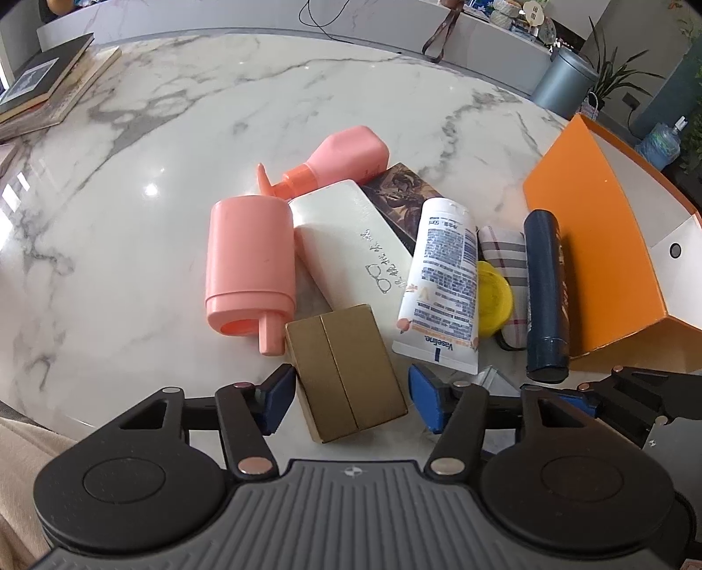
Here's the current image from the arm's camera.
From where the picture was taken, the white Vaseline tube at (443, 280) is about 7.6 inches away.
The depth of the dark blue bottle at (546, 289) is 8.1 inches.
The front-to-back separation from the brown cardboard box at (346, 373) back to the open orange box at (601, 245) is 2.3 inches.
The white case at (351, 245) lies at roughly 8.4 inches from the camera.
